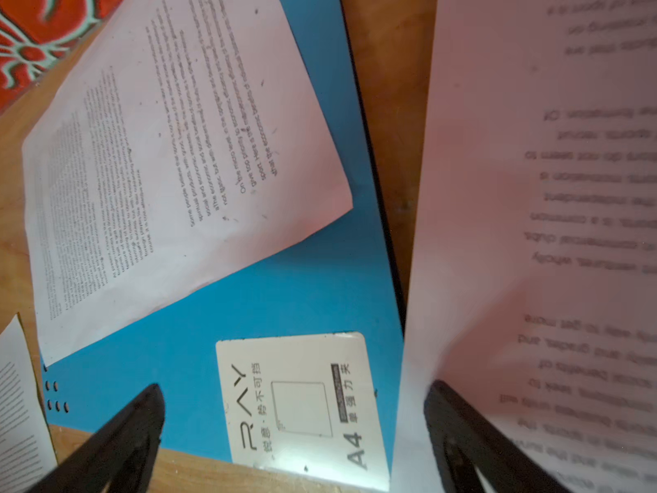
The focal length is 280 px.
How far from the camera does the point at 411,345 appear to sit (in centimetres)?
11.3

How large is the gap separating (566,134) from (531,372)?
0.08 meters

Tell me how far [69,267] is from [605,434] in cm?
30.9

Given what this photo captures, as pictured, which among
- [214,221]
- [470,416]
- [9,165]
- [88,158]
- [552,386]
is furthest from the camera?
[9,165]

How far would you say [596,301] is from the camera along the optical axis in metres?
0.10

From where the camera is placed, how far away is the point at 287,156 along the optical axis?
0.13 meters

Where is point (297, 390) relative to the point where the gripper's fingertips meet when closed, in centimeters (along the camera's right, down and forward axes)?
(-0.2, 1.3, 3.0)

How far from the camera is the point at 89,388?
0.19 m

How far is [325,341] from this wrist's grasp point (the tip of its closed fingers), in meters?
0.03

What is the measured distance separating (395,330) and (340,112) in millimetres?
88

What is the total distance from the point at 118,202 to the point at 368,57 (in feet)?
0.58

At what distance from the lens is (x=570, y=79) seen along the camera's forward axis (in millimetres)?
103

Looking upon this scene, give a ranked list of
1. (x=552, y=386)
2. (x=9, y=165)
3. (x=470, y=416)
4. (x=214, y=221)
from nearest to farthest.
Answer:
(x=470, y=416), (x=552, y=386), (x=214, y=221), (x=9, y=165)

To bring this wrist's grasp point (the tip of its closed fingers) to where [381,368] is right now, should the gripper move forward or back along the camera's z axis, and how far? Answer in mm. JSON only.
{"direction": "forward", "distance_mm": 18}

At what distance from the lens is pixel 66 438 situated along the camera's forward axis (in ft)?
0.79

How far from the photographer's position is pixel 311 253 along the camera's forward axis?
0.401 feet

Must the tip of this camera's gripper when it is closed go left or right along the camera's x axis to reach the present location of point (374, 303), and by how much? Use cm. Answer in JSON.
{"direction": "right", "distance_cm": 3.0}

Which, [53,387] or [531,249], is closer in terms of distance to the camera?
[531,249]

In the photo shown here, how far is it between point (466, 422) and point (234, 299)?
0.10 metres

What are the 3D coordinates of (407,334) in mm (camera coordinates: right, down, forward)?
(30, 32, 114)

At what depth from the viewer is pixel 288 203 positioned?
12.6 centimetres

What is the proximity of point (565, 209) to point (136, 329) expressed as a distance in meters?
0.22

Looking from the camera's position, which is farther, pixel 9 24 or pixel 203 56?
pixel 9 24

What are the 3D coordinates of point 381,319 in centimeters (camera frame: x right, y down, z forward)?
(2.0, 2.6, 11.3)

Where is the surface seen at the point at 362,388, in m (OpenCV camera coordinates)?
(0.013, 0.053, 0.115)

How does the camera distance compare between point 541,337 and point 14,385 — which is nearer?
point 541,337

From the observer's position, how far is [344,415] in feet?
0.39
